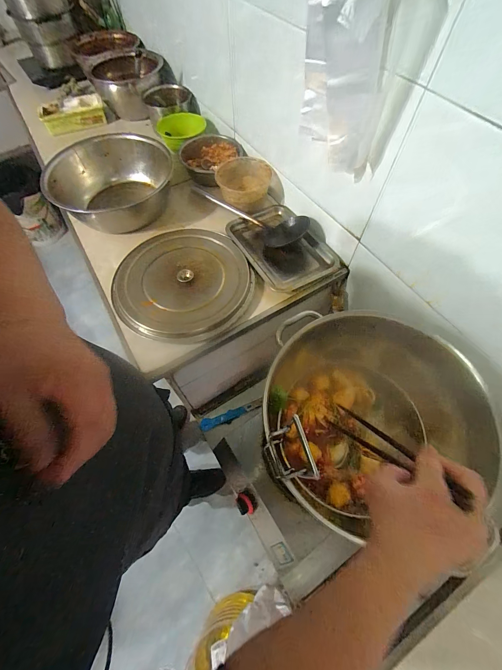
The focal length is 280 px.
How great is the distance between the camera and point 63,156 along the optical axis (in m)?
0.828

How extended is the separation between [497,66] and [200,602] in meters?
1.539

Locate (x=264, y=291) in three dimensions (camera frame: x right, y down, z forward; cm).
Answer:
(3.5, -11.1, 71.9)

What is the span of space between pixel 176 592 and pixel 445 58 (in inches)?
61.84

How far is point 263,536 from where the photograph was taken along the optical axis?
782 millimetres

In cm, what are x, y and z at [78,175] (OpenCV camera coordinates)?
(-52.6, -48.9, 85.1)

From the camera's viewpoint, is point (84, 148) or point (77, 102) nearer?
point (84, 148)

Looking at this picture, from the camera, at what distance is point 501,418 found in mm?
585

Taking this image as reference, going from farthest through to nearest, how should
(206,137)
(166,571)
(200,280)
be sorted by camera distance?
(166,571) > (206,137) > (200,280)

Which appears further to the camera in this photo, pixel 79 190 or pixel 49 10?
pixel 49 10

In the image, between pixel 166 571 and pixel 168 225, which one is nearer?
pixel 168 225

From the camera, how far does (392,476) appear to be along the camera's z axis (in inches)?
10.36

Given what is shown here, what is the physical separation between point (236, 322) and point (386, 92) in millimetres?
503

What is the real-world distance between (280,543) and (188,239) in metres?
0.844

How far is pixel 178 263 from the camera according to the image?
75.4 centimetres

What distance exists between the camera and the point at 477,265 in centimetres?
50.4

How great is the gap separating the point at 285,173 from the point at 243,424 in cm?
79.7

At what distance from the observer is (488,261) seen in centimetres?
48.6

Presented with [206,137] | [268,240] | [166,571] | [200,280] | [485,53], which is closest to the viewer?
[485,53]

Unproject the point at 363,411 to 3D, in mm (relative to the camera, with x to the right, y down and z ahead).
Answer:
(208, 141, 524)

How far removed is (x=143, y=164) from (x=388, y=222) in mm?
781

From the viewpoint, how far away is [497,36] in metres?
0.342

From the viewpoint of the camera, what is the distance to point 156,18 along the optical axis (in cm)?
99.9
